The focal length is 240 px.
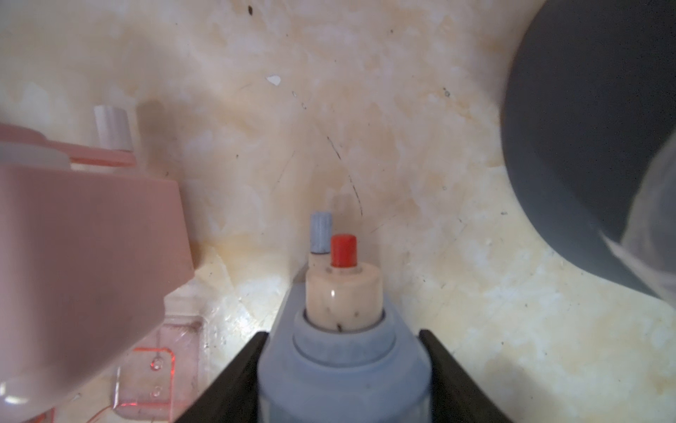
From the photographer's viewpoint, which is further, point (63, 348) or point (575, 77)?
point (575, 77)

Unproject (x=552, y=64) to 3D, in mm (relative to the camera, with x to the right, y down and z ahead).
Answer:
(99, -63, 111)

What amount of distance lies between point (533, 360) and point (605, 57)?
0.17m

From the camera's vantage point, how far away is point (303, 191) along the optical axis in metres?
0.14

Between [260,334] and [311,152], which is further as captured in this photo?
[311,152]

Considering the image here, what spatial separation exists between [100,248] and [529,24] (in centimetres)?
23.5

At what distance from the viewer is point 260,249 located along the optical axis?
13.9 cm

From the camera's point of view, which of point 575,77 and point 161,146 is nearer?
point 575,77

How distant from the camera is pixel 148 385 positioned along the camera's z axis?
0.455 feet

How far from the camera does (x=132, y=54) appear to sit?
0.13 metres

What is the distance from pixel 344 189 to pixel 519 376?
0.16 metres

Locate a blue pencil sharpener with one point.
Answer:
(341, 366)

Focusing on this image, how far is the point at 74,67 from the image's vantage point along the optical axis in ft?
0.41

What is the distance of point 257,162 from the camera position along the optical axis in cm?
13.6

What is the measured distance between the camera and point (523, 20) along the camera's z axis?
14.4 centimetres

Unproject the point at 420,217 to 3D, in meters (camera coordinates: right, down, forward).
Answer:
(0.048, 0.005, 0.146)

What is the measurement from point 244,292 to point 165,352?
0.06 meters

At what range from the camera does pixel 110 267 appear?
80 millimetres
